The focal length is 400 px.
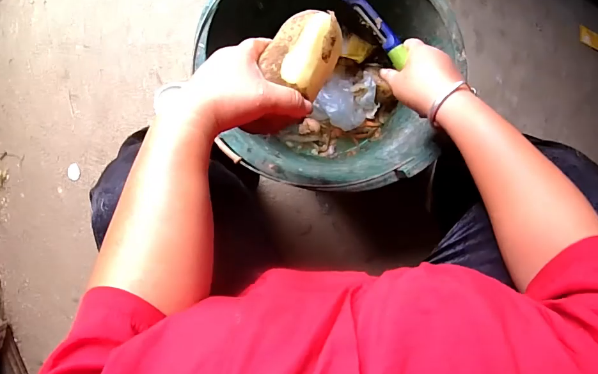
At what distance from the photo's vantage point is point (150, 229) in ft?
0.84

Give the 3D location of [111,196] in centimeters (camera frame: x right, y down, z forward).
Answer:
(-16.3, 0.4, 31.6)

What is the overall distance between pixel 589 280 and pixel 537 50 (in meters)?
0.75

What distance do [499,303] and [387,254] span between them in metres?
0.61

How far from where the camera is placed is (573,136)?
0.77 meters

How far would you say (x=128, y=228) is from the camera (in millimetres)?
261

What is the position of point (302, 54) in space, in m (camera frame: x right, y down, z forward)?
(0.003, -0.121, 0.346)

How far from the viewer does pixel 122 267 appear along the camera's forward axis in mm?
245

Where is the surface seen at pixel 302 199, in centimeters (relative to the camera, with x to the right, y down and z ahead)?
(0.7, 2.5, 78.2)

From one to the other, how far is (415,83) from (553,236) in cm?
19.6

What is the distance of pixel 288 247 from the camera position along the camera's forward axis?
791mm

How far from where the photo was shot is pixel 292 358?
0.602ft

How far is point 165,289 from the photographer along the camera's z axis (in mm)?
249

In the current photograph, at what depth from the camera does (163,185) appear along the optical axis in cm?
27.0

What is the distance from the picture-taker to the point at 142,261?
0.25 meters
